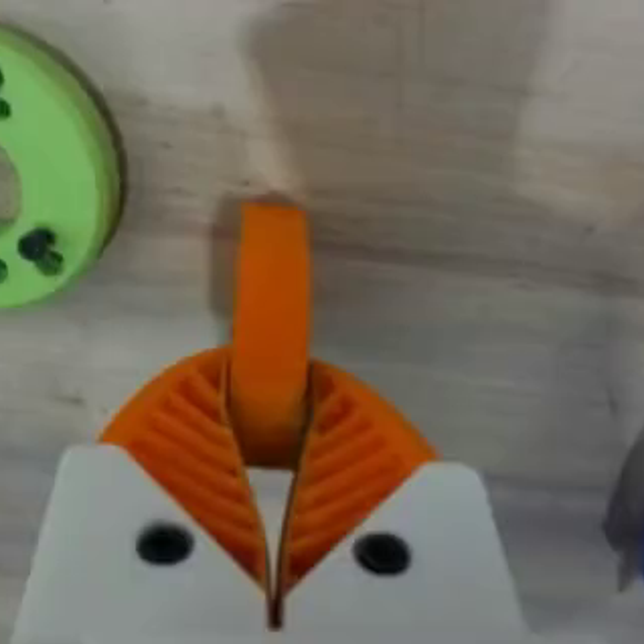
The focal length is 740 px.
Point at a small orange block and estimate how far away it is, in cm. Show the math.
Location: (270, 355)
Edges: (234, 332), (311, 336)
Apparent span = sqrt((311 - 234)^2 + (336 - 332)^2) = 77 px
Physical span ≈ 2.0 cm
Distance from the camera = focal length * physical span / apparent span = 740 * 2.0 / 77 = 19.2 cm
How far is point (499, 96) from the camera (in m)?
0.220
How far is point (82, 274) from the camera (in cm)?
24.6
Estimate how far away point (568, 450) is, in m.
0.285
